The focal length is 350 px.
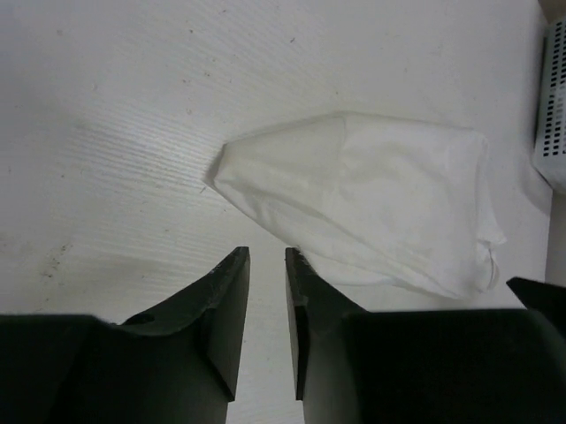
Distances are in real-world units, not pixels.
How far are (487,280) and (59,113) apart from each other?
53.5 cm

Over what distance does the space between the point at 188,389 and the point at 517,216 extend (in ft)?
2.11

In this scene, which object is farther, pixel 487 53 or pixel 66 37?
pixel 487 53

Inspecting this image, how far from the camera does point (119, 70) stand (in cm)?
17.2

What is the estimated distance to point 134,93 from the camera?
0.580ft

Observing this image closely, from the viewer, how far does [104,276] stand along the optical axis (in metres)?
0.17

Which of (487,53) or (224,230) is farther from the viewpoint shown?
(487,53)

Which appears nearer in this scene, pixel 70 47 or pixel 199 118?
pixel 70 47

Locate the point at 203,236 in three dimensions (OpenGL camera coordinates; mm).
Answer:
(-43, -11, -204)

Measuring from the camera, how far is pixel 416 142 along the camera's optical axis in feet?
1.15

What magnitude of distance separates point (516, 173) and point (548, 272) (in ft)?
0.93

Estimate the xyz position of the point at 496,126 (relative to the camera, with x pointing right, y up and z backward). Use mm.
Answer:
(315, 129, -487)

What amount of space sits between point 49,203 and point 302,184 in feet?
0.51

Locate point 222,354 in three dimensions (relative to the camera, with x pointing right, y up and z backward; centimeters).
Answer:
(-1.5, -3.9, -9.7)

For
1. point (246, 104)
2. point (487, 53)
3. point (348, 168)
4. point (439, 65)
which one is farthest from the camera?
point (487, 53)

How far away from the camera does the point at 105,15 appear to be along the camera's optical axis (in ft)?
0.55

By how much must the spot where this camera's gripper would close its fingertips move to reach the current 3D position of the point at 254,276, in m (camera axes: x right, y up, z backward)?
(-0.010, -0.023, -0.079)

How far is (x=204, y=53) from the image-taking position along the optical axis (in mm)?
201

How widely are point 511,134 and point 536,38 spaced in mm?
206

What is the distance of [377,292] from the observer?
0.32 m

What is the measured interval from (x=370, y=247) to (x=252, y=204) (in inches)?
5.24

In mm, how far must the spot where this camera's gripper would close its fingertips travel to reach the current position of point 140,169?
84

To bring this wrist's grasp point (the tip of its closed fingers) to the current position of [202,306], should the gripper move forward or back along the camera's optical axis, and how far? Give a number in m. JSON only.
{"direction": "back", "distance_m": 0.065}

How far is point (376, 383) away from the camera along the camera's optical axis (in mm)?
34

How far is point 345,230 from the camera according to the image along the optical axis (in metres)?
0.28

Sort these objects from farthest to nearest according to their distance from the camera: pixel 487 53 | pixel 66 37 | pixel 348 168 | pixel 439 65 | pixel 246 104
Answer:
1. pixel 487 53
2. pixel 439 65
3. pixel 348 168
4. pixel 246 104
5. pixel 66 37

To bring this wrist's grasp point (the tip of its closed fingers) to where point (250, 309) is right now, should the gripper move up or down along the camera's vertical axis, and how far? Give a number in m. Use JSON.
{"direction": "down", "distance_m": 0.045}
